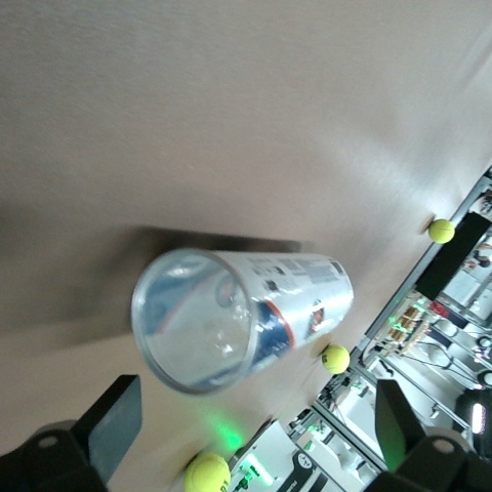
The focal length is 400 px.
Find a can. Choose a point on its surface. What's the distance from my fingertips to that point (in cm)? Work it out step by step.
Where the fingertips would meet: pixel (259, 400), depth: about 16.4 cm
Can: pixel (245, 313), depth: about 21.9 cm
Ahead = object depth - fingertip depth = 21.9 - 16.4 = 5.5 cm
Right of the fingertips: about -1.1 cm
Down from the fingertips: about -2.8 cm
Total distance = sqrt(ahead^2 + right^2 + down^2) = sqrt(5.5^2 + (-1.1)^2 + (-2.8)^2) = 6.3 cm
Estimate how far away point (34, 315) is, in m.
0.17
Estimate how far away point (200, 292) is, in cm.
23.3
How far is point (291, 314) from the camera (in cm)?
24.8
